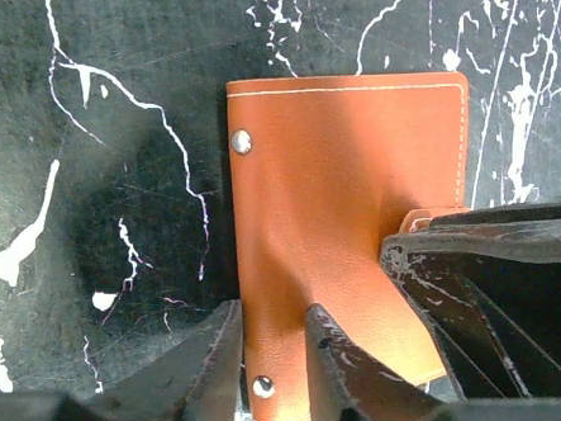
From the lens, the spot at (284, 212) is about 14.3 centimeters away.
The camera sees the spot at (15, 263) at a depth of 12.5 centimeters.
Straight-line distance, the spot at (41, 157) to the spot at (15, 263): 2.8 centimeters.
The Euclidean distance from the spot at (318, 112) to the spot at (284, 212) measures 3.0 centimeters.
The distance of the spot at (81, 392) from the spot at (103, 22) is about 10.0 centimeters.
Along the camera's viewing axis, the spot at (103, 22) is 12.7 centimeters out.
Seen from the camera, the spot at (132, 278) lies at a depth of 13.8 centimeters.
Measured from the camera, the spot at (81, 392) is 13.5 centimeters away.
